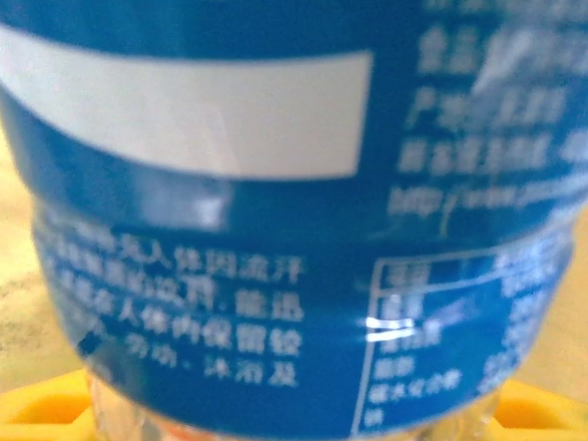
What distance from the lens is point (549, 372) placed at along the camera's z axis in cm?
15.6

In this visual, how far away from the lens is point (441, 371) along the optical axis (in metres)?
0.063

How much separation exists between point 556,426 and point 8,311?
200mm

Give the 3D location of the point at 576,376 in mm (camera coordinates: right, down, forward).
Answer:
(106, 59, 148)

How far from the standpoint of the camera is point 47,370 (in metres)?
0.166

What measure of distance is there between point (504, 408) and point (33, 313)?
0.192m

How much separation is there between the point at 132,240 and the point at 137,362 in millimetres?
20

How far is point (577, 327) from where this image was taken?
0.500 ft

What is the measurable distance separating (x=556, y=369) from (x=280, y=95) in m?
0.164

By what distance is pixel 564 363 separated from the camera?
0.152m

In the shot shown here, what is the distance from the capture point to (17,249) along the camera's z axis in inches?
6.94

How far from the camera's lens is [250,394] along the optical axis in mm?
58

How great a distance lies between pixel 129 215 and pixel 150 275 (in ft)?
0.033

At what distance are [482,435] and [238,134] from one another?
2.39 inches

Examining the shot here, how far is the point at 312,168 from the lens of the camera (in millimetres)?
56

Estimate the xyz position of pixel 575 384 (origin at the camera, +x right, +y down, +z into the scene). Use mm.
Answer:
(106, 62, 147)

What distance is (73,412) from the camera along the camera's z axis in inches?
2.74

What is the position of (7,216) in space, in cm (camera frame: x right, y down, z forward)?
(-12.8, -0.2, 17.1)
